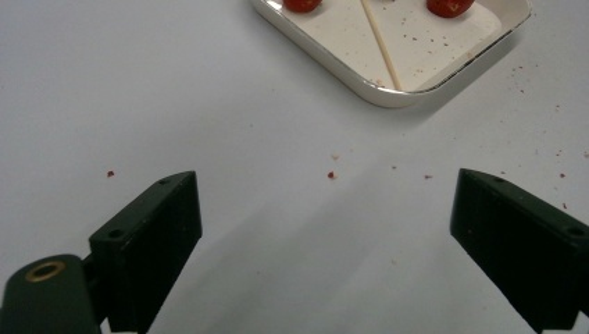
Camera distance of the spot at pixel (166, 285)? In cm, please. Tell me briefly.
The spot at pixel (166, 285) appears at a camera distance of 7.4cm.
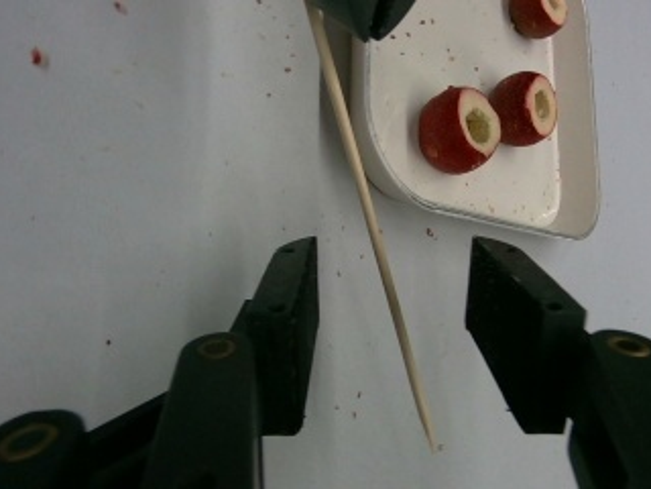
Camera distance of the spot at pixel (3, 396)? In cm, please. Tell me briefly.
The spot at pixel (3, 396) appears at a camera distance of 9.4cm.
